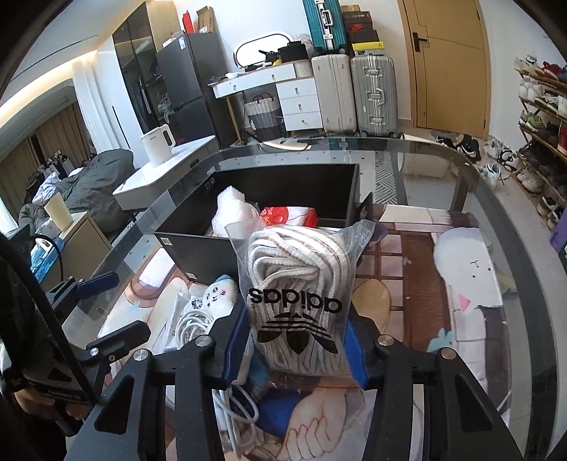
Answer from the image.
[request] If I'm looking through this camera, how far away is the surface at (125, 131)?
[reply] That's 2403 millimeters.
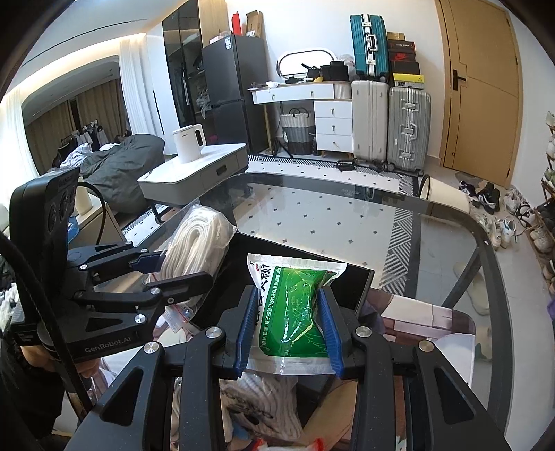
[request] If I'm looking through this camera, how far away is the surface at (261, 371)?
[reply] That's 92 millimeters.
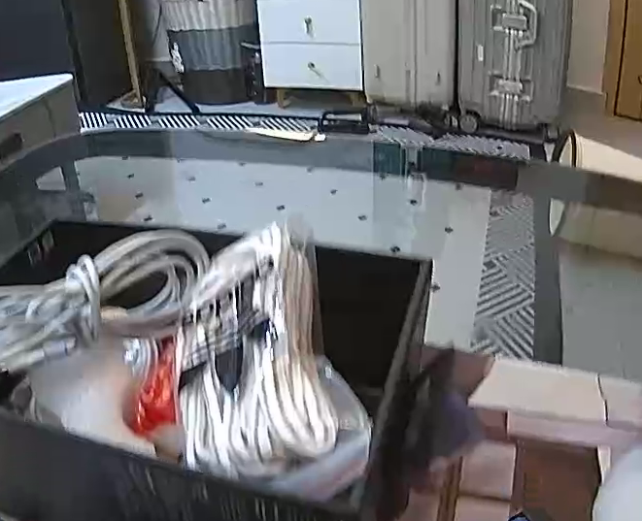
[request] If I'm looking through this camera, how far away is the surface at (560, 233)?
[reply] That's 421 millimeters.
